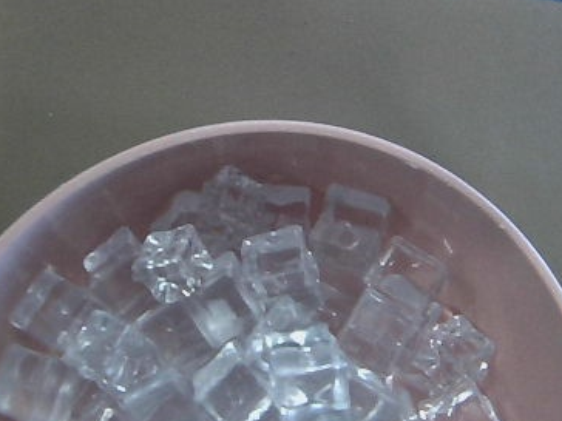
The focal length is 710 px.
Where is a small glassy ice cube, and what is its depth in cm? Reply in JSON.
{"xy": [50, 304], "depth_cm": 23.8}
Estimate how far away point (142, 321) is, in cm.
24.0
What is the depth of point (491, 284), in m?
0.238
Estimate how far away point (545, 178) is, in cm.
31.4
